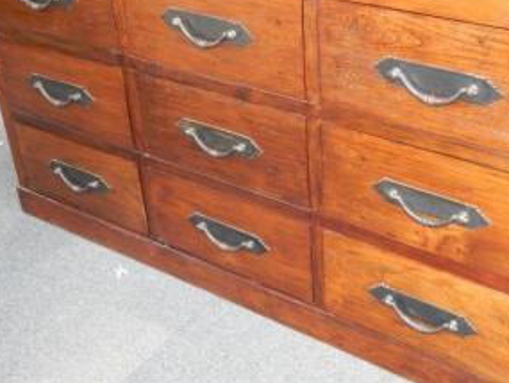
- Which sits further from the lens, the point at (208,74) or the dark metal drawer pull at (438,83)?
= point at (208,74)
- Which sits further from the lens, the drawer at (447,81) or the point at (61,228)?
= point at (61,228)
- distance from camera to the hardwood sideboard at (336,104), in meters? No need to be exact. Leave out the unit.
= 2.0
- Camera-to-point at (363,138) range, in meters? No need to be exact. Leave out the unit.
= 2.0
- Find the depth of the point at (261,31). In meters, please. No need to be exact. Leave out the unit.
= 2.1
